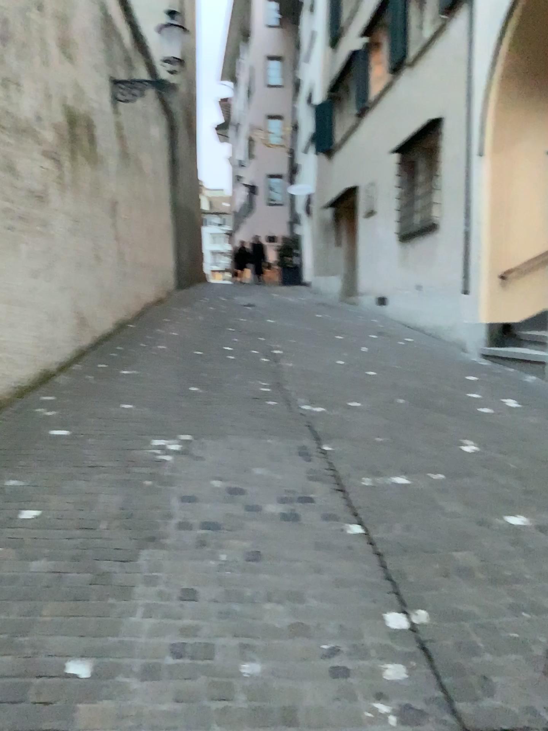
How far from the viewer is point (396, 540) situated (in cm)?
305

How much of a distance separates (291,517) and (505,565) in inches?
42.8

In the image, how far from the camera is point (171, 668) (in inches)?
80.3

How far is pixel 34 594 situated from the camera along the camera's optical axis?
7.94 ft

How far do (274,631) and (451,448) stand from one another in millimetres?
2438

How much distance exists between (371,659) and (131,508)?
1.58m

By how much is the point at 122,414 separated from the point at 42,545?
2.08m

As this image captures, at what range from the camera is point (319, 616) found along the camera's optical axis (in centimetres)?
238

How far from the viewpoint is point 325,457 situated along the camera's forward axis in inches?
164

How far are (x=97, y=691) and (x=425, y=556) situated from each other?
1.61m

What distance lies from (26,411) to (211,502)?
222 centimetres

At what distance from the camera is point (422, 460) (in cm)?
412

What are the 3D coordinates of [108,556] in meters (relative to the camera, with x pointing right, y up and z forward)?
(-0.74, -0.90, 2.73)

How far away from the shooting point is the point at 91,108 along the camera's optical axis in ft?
7.06

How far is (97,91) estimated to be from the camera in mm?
2148

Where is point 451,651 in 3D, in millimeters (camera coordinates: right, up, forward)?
(648, -1068, 2209)

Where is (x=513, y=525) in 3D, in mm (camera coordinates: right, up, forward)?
(1255, -874, 3160)

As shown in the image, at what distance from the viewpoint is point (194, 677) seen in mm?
2008
